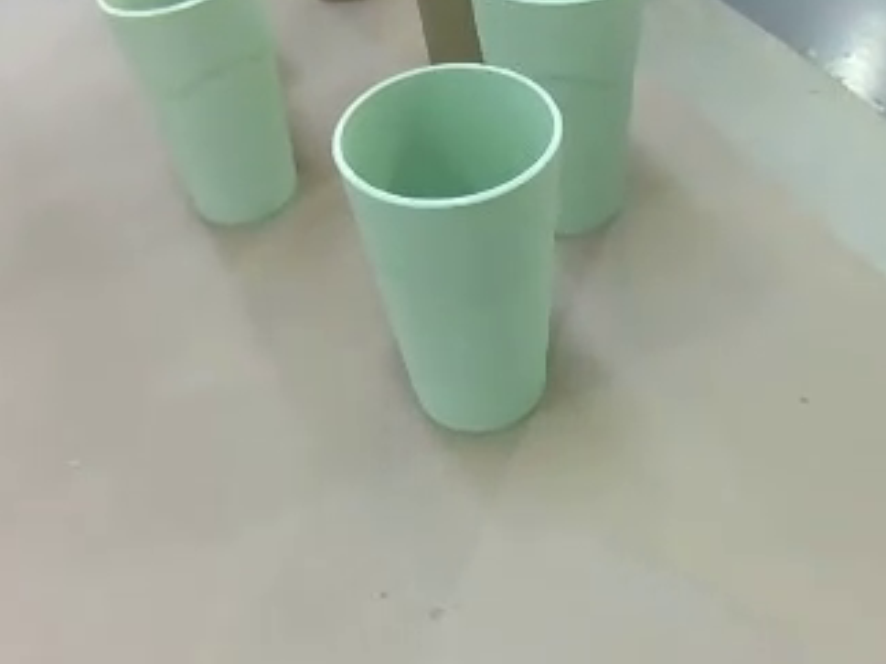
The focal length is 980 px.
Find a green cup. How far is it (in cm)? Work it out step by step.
Location: (448, 149)
Edge pixels: (366, 248), (552, 248)
Apparent size = 552 - 366 = 186 px
Actual size ≈ 7.5 cm
Distance = focal length * actual size / apparent size = 980 * 7.5 / 186 = 39.5 cm
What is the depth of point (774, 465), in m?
0.453
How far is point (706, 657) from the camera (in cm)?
40.3
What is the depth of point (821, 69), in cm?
210.1
